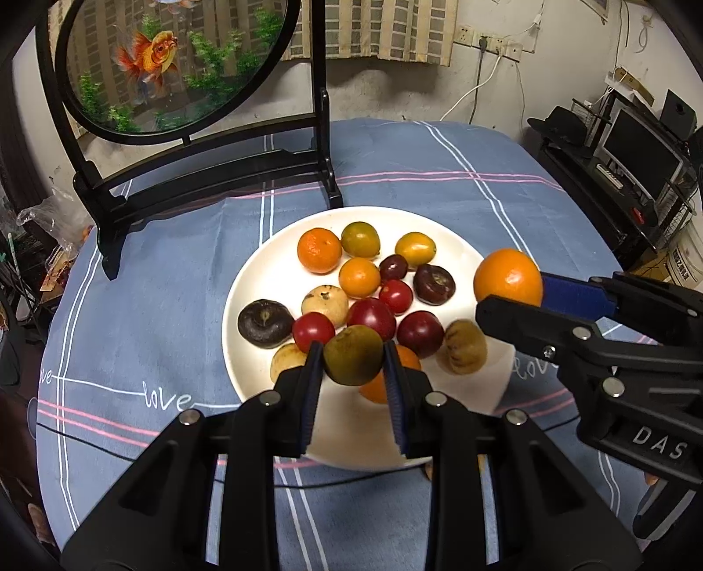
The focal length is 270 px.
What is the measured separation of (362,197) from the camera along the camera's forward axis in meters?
0.34

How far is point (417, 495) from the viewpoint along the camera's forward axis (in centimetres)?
15.6

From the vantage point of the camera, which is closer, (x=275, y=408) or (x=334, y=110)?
(x=275, y=408)

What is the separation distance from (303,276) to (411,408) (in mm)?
204

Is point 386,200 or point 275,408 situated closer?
point 275,408

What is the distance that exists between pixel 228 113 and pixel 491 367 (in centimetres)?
37.6

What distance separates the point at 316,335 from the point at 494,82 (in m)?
1.18

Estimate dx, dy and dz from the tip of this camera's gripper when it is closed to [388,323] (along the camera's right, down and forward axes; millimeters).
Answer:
(29, 0, 73)

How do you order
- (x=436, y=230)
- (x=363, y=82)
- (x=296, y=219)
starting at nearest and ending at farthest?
(x=436, y=230)
(x=296, y=219)
(x=363, y=82)

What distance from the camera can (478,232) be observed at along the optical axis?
305 millimetres

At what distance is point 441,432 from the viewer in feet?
0.21

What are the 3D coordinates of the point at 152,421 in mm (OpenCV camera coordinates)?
(-185, 133, 174)

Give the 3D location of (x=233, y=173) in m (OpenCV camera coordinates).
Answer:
(-0.156, -0.140, 0.316)

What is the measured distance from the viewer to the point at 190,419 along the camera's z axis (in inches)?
2.45

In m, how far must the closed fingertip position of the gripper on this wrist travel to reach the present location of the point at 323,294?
0.10

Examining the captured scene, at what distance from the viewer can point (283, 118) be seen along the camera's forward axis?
0.922ft

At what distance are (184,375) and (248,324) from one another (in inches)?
3.44

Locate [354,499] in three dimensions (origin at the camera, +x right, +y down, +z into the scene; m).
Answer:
(0.002, 0.169, 0.155)

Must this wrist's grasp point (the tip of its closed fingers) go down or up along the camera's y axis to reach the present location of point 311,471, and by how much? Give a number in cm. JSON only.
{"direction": "down", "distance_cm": 11.3}

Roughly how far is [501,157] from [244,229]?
0.45 m

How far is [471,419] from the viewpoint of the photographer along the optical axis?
0.07 m

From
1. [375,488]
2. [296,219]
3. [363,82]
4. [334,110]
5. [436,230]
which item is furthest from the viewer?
[334,110]

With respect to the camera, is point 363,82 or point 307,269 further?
point 363,82

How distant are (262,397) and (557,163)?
1.24m

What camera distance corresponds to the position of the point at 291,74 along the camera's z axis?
0.70 metres

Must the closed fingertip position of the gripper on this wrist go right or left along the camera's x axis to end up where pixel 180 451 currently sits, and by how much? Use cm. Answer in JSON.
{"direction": "left", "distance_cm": 4.4}

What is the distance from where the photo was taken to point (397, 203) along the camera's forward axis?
1.091 feet
